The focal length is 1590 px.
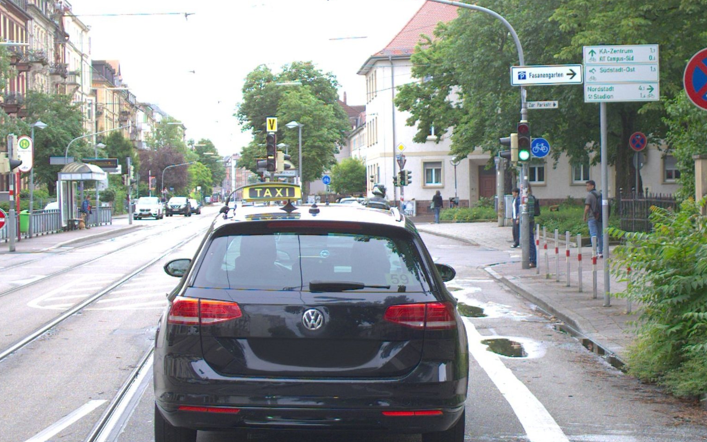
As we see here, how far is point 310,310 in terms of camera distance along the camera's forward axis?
803 cm

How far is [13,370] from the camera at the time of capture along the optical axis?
45.3 feet

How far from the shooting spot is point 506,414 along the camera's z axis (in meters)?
11.4

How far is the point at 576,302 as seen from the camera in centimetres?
2274

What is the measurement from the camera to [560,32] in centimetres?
5055

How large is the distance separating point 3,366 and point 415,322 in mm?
7104

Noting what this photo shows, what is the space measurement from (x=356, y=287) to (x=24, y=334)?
1007cm

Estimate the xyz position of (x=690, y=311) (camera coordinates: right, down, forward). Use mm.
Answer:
(2905, 770, 13717)

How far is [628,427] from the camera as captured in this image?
36.5 feet

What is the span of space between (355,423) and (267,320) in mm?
681

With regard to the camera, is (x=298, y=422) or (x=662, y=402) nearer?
(x=298, y=422)

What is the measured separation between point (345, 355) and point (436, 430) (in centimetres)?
60

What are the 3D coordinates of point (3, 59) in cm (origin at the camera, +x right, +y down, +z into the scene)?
(-1707, -782, 7763)

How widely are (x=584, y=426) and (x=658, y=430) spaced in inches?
21.4

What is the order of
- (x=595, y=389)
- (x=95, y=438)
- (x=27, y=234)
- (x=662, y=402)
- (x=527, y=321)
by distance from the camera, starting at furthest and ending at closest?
(x=27, y=234), (x=527, y=321), (x=595, y=389), (x=662, y=402), (x=95, y=438)

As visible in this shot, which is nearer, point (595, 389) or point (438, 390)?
point (438, 390)

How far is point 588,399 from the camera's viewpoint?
12.5 m

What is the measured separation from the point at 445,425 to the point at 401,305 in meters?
0.65

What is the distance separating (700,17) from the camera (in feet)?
133

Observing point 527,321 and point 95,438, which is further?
point 527,321

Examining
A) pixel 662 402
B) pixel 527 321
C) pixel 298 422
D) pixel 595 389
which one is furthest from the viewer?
pixel 527 321

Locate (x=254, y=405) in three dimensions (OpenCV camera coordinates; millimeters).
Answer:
(-499, 928, 8061)

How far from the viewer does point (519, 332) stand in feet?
62.2
